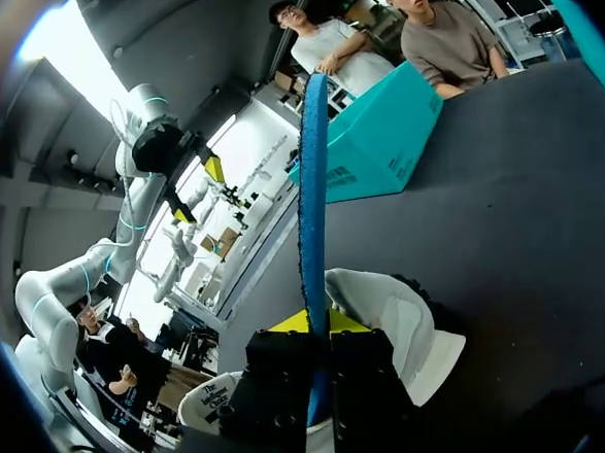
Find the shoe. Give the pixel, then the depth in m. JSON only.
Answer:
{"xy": [393, 321], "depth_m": 0.114}

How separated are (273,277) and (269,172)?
13.427 feet

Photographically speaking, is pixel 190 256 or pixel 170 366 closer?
pixel 170 366

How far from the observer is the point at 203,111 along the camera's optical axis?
4.17m

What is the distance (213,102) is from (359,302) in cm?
550.3

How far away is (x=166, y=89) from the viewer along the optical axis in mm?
2605

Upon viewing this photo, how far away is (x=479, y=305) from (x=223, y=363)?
699 mm

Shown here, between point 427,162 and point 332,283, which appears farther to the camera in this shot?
point 427,162

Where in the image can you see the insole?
(314,213)

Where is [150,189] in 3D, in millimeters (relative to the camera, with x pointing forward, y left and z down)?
(479, 415, -100)

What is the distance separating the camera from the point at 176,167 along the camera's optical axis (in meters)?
0.32

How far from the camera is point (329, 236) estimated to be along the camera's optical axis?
1.580 ft

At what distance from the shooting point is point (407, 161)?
0.34 m

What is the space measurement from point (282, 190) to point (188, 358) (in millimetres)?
1709

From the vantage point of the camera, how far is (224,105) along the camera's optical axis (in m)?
4.30

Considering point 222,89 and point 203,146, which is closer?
point 203,146

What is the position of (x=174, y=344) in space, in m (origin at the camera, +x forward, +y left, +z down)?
(3.643, 2.883, 2.549)

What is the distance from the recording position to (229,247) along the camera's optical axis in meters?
4.43

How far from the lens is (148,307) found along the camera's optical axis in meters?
3.97
